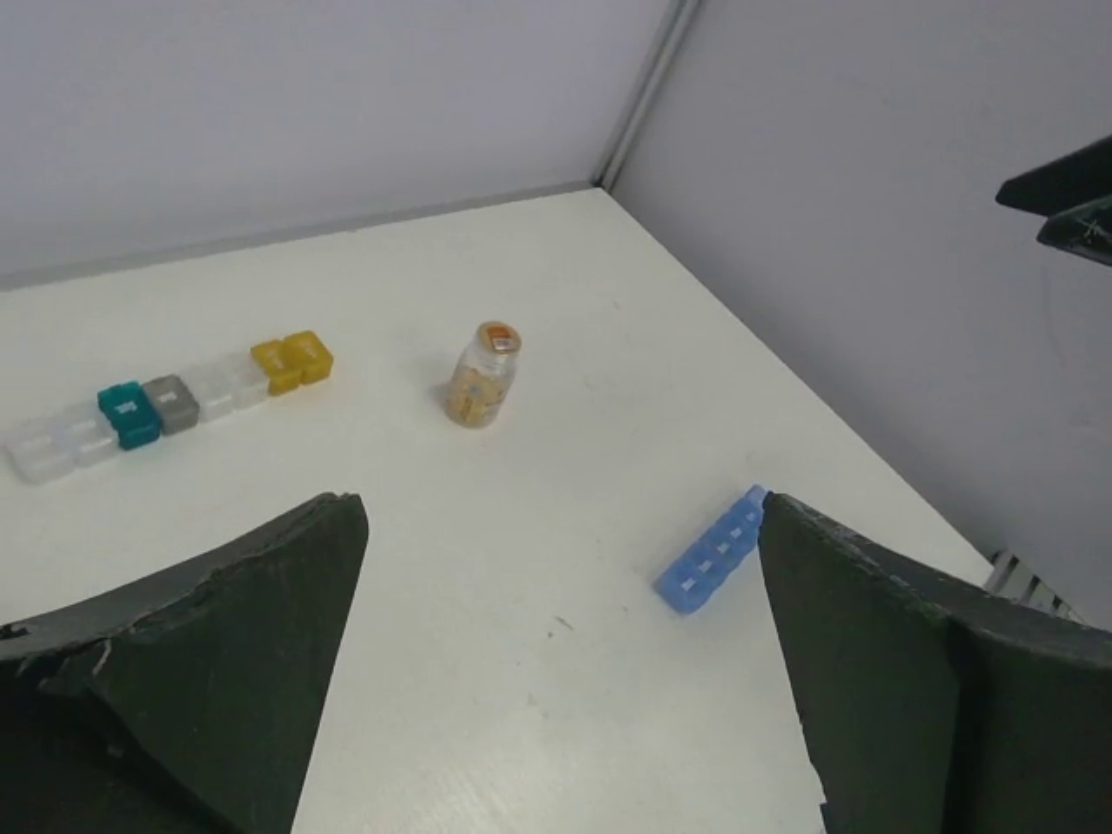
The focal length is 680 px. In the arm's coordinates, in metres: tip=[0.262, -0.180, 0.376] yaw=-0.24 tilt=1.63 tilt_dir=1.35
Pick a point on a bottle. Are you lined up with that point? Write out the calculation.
Bottle: pixel (480, 383)
Where the gripper would land if lowered vertically: below the picture
Gap right in the picture: about 0.028 m
Gap up in the picture: about 0.329 m
Picture right, in the arm's axes = (cos(yaw), sin(yaw)) = (cos(-0.24), sin(-0.24)) = (0.971, -0.238)
Picture up, in the arm's axes = (-sin(yaw), cos(yaw)) = (0.238, 0.971)
Move = gap right * picture right + gap up * picture up = 0.028 * (0.971, -0.238) + 0.329 * (0.238, 0.971) = (0.105, 0.313) m
Target = tip + move = (0.262, -0.180) + (0.105, 0.313) = (0.367, 0.133) m
Length of the move = sqrt(0.105^2 + 0.313^2) = 0.330 m
Lined up (within 0.02 m)? 0.330 >= 0.02, so no
